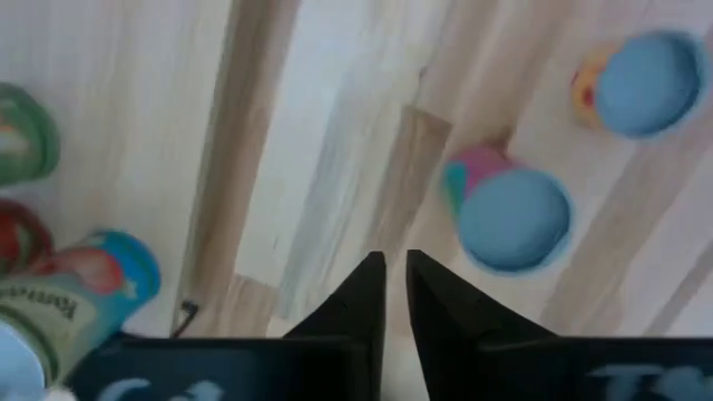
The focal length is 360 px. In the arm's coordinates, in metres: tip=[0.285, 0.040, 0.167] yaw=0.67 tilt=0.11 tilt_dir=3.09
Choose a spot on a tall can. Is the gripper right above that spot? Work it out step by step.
Tall can: pixel (70, 300)
Spot straight below the gripper: (392, 166)
Error right in the image ~ -0.182 m
Error up in the image ~ -0.060 m
Image right, in the arm's axes = (cos(yaw), sin(yaw)) = (cos(0.67), sin(0.67)) = (0.784, 0.621)
Image up, in the arm's axes = (-sin(yaw), cos(yaw)) = (-0.621, 0.784)
Move = error right * image right + error up * image up = -0.182 * (0.784, 0.621) + (-0.060) * (-0.621, 0.784) = (-0.105, -0.160) m
Goal = tip + move = (0.285, 0.040) + (-0.105, -0.160) = (0.180, -0.120) m
Length of the move = sqrt((-0.105)**2 + (-0.160)**2) = 0.191 m
Lined up (within 0.02 m)? 0.191 >= 0.02, so no
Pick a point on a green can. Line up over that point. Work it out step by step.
Green can: pixel (28, 131)
Spot straight below the gripper: (392, 166)
Error right in the image ~ -0.231 m
Error up in the image ~ 0.031 m
Image right, in the arm's axes = (cos(yaw), sin(yaw)) = (cos(0.67), sin(0.67)) = (0.784, 0.621)
Image up, in the arm's axes = (-sin(yaw), cos(yaw)) = (-0.621, 0.784)
Move = error right * image right + error up * image up = -0.231 * (0.784, 0.621) + 0.031 * (-0.621, 0.784) = (-0.200, -0.119) m
Goal = tip + move = (0.285, 0.040) + (-0.200, -0.119) = (0.085, -0.079) m
Length of the move = sqrt((-0.200)**2 + (-0.119)**2) = 0.233 m
Lined up before the move (within 0.02 m)? 0.233 >= 0.02, so no
